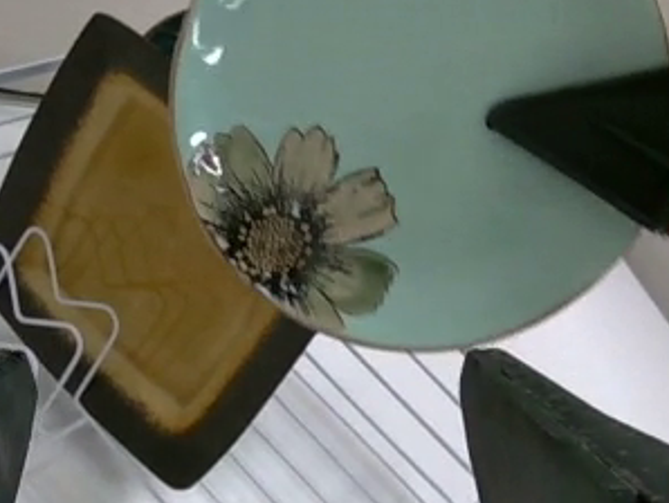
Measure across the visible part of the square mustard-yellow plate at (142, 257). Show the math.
Actual span ~ 19.6 cm
Edges: (28, 131), (274, 388)
Apparent span = sqrt((274 - 28)**2 + (388 - 131)**2) = 356 px
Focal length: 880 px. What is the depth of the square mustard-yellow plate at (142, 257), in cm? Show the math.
Distance from the camera = focal length * actual span / apparent span = 880 * 19.6 / 356 = 48.4 cm
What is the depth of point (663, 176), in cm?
32.2
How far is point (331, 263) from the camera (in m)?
0.363
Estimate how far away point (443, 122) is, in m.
0.356
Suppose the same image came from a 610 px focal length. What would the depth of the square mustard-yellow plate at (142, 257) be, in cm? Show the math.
Distance from the camera = focal length * actual span / apparent span = 610 * 19.6 / 356 = 33.6 cm
